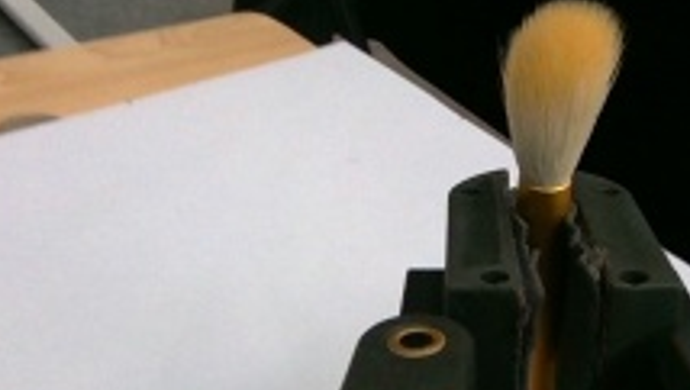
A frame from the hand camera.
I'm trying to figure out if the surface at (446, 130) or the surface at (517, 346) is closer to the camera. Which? the surface at (517, 346)
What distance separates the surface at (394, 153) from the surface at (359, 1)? 111.9 cm
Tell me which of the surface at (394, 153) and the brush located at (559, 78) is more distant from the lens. the surface at (394, 153)
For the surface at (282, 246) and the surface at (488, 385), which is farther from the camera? the surface at (282, 246)
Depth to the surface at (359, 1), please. 153.2 cm
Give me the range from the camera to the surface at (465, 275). 8.2 cm
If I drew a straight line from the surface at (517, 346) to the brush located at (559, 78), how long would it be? 3.4 cm
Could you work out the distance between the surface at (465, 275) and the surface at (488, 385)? 1.3 cm
